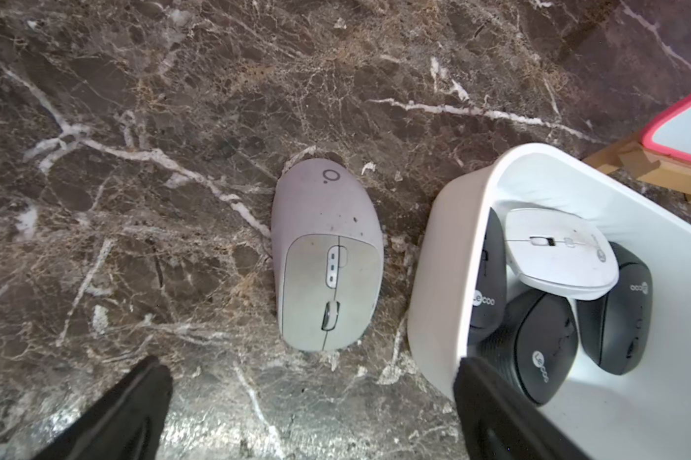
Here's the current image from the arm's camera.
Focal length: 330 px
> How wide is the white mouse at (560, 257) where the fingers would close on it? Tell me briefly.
About 6.1 centimetres across.
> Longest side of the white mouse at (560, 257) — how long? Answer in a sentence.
That's around 8.6 centimetres.
